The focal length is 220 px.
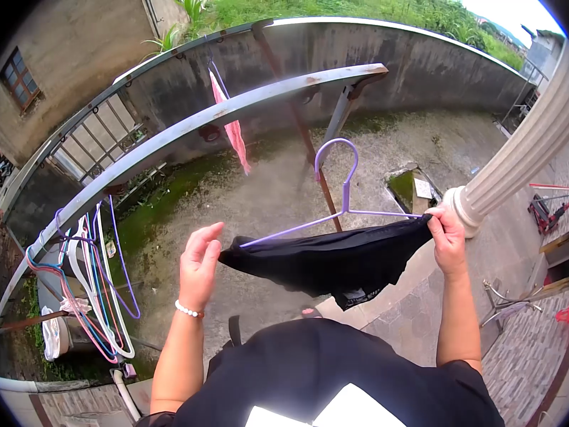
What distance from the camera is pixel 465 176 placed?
1945mm

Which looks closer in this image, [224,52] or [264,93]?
[264,93]

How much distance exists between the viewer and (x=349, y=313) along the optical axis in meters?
1.259

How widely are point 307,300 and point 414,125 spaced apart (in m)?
2.249

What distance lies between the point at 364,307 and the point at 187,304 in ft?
4.172

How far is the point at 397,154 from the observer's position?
6.462ft

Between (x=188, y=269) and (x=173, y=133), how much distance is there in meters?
0.197

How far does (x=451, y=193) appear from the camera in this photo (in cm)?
147.4

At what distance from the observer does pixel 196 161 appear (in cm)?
188.6

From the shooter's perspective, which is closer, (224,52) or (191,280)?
(191,280)

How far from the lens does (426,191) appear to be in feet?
5.777

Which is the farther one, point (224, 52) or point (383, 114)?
point (383, 114)

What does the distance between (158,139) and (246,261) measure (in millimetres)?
247

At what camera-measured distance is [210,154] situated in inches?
75.63

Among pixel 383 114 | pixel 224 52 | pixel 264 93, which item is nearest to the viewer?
pixel 264 93

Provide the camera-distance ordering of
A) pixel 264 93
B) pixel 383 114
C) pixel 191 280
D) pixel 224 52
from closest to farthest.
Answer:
1. pixel 264 93
2. pixel 191 280
3. pixel 224 52
4. pixel 383 114

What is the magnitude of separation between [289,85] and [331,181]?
5.229ft

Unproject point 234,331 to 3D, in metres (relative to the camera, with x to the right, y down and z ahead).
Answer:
(-0.101, 0.232, 0.381)

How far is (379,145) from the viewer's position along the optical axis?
2008mm

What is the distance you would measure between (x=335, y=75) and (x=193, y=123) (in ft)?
0.717

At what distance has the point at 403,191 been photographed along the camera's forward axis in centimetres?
175.5

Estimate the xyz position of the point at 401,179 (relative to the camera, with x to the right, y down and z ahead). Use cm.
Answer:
(108.8, -33.1, 182.3)

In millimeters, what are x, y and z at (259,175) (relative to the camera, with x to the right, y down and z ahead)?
(-213, -320, 1821)
